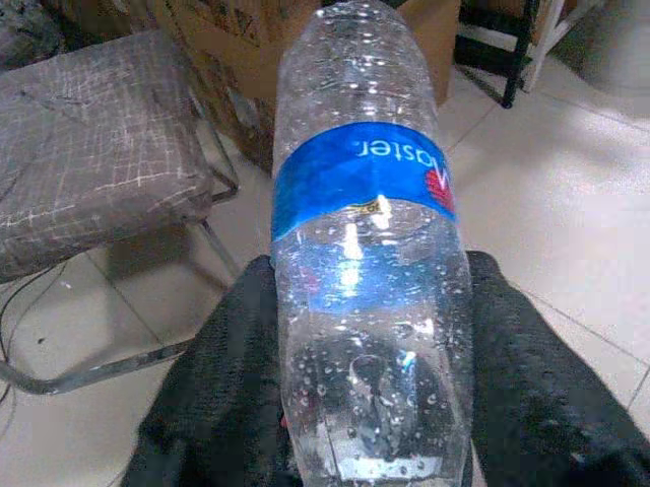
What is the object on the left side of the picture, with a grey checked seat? A chair
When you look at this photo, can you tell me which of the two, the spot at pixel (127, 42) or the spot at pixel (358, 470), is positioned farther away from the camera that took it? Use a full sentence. Between the spot at pixel (127, 42) and the spot at pixel (358, 470), the greater distance from the camera belongs to the spot at pixel (127, 42).
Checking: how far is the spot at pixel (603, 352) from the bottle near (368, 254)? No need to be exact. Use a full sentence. Between the spot at pixel (603, 352) and the bottle near (368, 254), the distance is 78 centimeters.
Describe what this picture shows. A clear plastic bottle with a blue label is in the foreground, above a light tiled floor with a grey chair and cardboard boxes behind it.
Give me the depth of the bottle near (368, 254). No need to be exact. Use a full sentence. The bottle near (368, 254) appears at a camera distance of 8 centimeters.
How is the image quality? Grainy and somewhat soft
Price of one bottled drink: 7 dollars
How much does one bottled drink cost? One bottled drink costs 7 dollars.
